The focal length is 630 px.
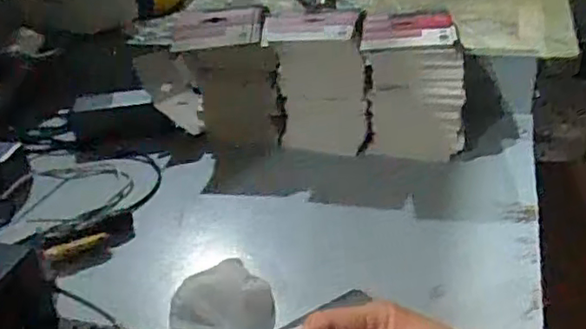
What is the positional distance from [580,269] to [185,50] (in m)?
0.68

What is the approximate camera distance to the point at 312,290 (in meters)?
0.57

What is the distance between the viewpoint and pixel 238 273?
565 millimetres

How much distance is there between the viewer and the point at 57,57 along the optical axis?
2.922ft

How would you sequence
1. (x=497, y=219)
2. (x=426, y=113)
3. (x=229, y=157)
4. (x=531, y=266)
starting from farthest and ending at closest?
(x=229, y=157), (x=426, y=113), (x=497, y=219), (x=531, y=266)

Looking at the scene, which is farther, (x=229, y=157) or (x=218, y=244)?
(x=229, y=157)

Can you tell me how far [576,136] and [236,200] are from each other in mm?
1036

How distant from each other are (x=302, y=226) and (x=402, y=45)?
0.746 feet

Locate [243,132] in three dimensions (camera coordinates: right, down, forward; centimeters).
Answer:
(-6.2, -4.0, 78.5)

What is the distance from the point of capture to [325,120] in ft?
2.49

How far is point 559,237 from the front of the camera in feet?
3.11

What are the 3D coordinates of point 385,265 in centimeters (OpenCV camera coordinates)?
(8.8, 9.6, 59.5)

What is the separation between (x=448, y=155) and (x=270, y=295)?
297mm

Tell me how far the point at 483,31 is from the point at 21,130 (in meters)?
0.64

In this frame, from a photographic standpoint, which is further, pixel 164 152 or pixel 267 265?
pixel 164 152

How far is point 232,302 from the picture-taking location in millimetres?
543

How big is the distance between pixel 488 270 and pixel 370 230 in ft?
0.41

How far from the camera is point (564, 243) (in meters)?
0.95

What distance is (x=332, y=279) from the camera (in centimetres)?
58.7

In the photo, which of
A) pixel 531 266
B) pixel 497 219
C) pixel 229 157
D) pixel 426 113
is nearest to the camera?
pixel 531 266

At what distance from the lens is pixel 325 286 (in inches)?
22.81

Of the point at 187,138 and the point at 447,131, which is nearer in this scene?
the point at 447,131

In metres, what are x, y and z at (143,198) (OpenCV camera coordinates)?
(-0.169, 0.038, 0.714)
